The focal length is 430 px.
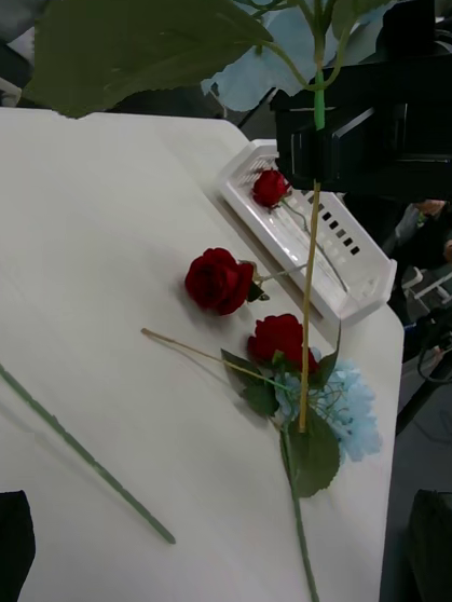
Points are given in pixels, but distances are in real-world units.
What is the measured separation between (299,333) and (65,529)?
1.155 feet

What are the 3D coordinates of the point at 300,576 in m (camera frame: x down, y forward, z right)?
(0.271, 0.415, 0.073)

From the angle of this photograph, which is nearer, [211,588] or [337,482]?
[211,588]

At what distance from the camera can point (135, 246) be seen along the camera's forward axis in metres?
0.54

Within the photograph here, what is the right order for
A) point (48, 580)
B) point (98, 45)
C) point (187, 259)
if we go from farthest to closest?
point (187, 259) → point (48, 580) → point (98, 45)

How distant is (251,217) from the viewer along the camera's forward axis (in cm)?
75.2

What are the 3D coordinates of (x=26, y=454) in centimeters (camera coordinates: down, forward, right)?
(11.3, 30.7, -14.6)

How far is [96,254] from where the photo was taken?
480mm

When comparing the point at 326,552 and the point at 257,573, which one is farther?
the point at 326,552

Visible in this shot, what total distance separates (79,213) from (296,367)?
33.3cm

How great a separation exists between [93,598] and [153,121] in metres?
0.74

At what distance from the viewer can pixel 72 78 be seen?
19.2 centimetres

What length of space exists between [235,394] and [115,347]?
16.0cm

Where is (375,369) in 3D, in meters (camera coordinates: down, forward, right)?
(0.134, 0.832, 0.293)

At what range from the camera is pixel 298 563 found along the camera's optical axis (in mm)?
423

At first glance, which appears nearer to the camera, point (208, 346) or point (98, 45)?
point (98, 45)

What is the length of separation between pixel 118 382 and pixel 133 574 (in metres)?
0.16

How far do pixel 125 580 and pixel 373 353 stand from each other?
68.6 centimetres

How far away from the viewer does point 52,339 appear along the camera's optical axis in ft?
1.24

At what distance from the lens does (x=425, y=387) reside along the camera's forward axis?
4.274 ft

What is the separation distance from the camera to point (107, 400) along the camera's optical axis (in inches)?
14.94

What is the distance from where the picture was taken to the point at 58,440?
1.082 feet

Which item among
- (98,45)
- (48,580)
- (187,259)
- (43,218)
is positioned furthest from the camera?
(187,259)
